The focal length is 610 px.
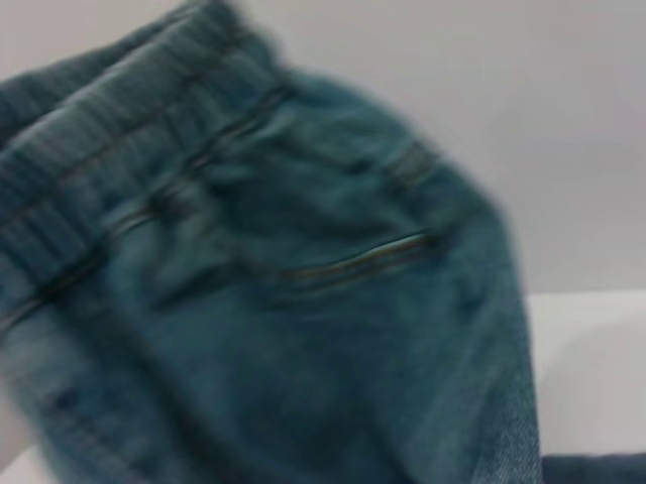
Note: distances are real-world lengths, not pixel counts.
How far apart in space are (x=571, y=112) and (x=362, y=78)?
0.110 metres

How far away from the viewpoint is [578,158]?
0.315 metres

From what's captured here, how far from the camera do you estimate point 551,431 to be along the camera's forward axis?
0.306m

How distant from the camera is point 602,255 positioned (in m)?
0.352

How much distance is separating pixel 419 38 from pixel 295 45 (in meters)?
0.073

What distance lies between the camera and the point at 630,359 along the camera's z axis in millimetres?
323

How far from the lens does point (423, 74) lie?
320 mm

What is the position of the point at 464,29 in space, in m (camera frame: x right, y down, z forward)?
(0.064, -0.102, 0.293)

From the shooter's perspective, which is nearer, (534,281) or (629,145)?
(629,145)

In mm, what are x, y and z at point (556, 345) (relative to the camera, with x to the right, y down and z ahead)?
(131, 59, 356)

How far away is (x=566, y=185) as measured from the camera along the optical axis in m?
0.329

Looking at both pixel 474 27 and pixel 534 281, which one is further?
pixel 534 281

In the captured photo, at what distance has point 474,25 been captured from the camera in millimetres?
290

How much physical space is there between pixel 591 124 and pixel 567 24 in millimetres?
52

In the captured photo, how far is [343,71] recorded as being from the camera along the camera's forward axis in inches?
13.37

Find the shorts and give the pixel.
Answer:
(302, 301)

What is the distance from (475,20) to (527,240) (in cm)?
14.0
